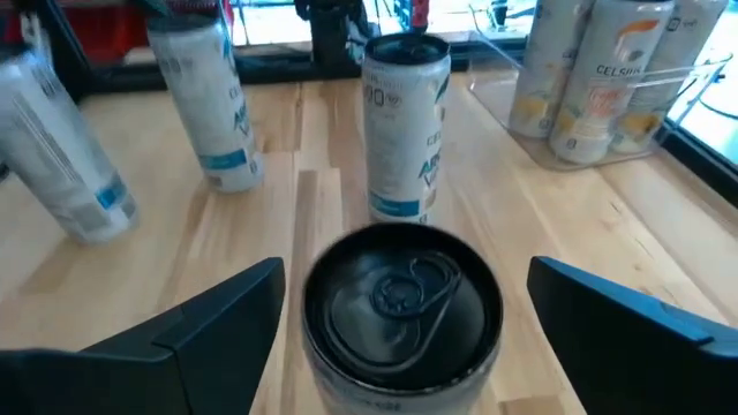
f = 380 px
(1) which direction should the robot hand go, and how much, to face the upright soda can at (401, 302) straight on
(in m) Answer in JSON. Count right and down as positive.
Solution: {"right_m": -0.004, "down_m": 0.002}
